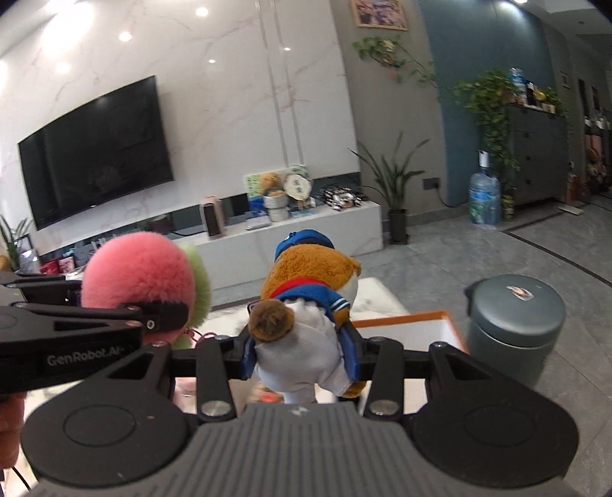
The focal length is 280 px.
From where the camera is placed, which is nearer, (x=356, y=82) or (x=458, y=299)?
(x=458, y=299)

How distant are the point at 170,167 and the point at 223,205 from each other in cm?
44.2

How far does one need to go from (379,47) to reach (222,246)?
1736 millimetres

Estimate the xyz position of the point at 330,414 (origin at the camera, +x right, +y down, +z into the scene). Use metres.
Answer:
(0.006, 0.033, 0.054)

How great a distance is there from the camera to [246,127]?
162.9 centimetres

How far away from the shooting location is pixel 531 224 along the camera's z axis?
1769mm

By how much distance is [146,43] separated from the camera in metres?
1.26

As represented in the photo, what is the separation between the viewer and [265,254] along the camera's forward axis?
1.67 m

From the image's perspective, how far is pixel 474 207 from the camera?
1911mm

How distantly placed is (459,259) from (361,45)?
156.5 cm

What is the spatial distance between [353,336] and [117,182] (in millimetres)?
1853

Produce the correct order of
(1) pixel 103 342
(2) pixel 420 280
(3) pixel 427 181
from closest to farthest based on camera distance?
(1) pixel 103 342
(2) pixel 420 280
(3) pixel 427 181

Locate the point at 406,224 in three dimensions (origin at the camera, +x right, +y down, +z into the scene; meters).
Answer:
(0.686, -0.217, 1.811)

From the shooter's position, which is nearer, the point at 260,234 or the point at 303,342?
the point at 303,342

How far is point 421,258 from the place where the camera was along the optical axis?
1.64m

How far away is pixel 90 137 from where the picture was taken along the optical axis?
1.31m

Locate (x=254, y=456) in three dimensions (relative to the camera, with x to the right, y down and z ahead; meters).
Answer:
(-0.009, 0.036, 0.042)

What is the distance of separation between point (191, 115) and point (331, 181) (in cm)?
101.5

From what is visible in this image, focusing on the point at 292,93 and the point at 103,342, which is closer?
the point at 103,342

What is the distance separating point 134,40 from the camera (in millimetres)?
1223

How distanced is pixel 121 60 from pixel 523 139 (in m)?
3.07

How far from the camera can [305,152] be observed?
69.42 inches

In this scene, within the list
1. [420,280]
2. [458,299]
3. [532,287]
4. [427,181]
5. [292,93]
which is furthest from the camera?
[427,181]
